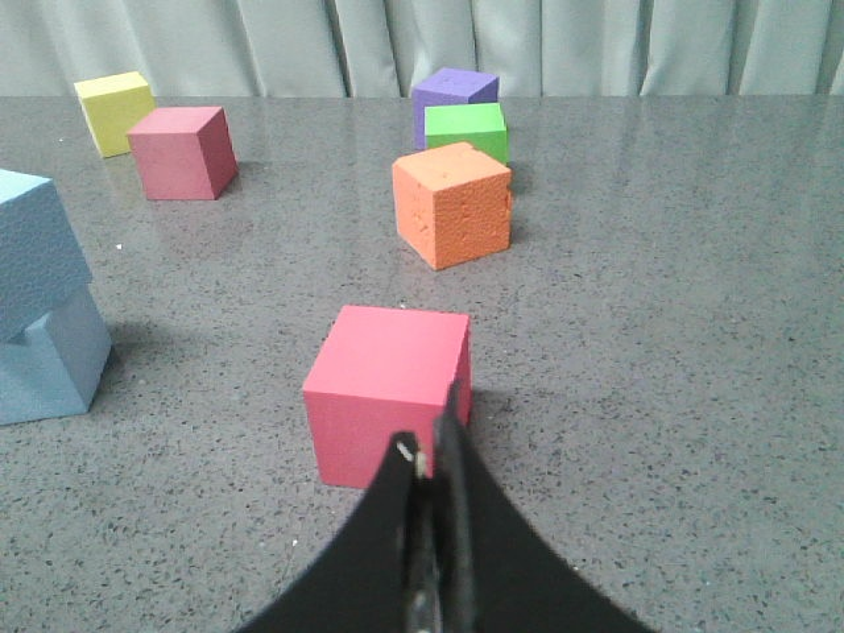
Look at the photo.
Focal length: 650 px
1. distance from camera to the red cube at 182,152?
20.8 in
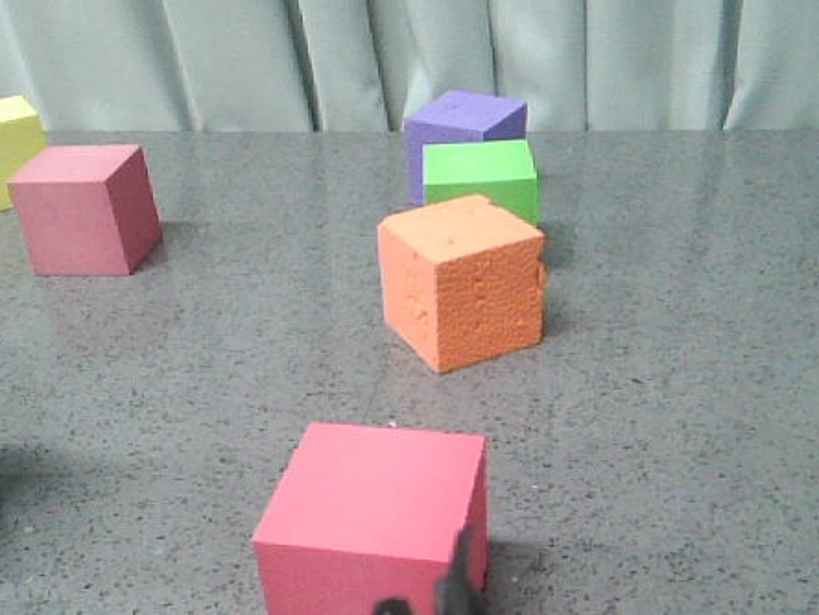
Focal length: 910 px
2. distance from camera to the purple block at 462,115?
23.0 in
